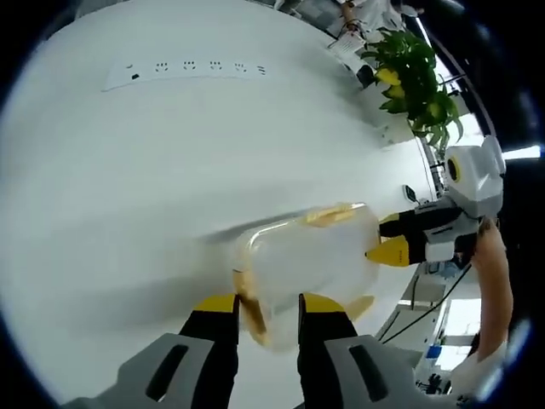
What's the distance to the tabletop located at (170, 153) from the camera position (inches)? Roughly is fine. 6
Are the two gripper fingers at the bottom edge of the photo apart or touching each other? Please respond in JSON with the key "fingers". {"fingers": "apart"}
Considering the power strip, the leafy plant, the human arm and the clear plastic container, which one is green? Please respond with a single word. Plant
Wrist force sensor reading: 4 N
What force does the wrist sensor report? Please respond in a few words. 4 N
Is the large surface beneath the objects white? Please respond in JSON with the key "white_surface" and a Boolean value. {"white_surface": true}
Could you tell me how far apart point (237, 165) and point (128, 153) really are (inches)? Roughly is fine. 5
how far is point (292, 354) from the tabletop located at (170, 153) in real life
Report lengths in inches. Roughly is fine. 12
